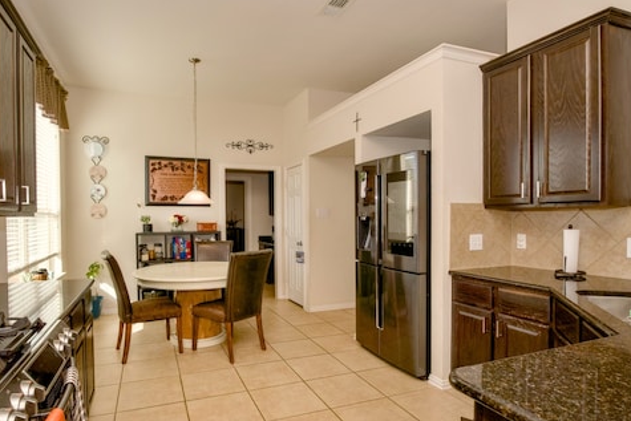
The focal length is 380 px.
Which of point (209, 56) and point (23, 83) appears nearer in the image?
point (23, 83)

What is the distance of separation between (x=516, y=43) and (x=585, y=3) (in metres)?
0.48

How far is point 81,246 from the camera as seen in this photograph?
459 cm

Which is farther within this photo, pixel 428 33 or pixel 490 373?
pixel 428 33

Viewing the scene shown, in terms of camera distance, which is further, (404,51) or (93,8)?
(404,51)

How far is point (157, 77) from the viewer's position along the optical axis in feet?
14.4

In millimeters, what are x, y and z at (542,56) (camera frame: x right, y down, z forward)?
(1440, -985, 2580)

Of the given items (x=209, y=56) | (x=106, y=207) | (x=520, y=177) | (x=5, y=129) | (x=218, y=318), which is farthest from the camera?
(x=106, y=207)

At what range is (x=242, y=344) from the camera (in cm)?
367

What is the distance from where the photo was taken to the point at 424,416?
2.46 meters

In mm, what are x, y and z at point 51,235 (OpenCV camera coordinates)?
(-2977, 285, 3982)

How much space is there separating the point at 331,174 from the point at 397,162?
6.83 feet

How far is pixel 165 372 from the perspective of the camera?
9.81 feet

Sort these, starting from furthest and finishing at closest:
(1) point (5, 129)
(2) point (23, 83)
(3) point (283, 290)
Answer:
(3) point (283, 290) > (2) point (23, 83) > (1) point (5, 129)

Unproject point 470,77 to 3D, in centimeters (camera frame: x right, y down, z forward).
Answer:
(116, -100, 299)

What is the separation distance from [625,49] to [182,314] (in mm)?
3753

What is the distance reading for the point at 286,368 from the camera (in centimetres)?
314

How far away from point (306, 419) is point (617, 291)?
1.87 metres

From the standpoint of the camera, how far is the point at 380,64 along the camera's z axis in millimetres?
4348

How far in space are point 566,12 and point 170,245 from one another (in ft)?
15.3

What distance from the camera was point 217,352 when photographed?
3454mm

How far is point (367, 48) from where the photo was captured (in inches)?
154

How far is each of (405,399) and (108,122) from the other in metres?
4.67
